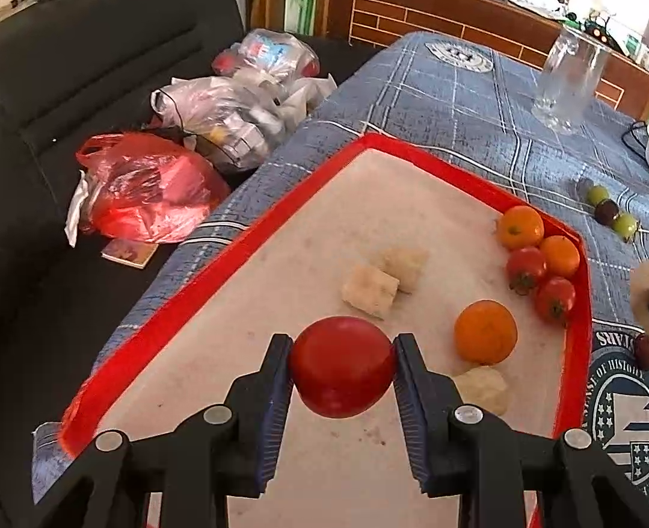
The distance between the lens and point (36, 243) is 57.9 centimeters.
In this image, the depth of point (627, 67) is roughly 77.2 centimeters.
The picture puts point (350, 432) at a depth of 16.3 centimeters.
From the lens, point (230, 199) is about 25.9 centimeters away.
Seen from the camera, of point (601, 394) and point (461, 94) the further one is point (461, 94).
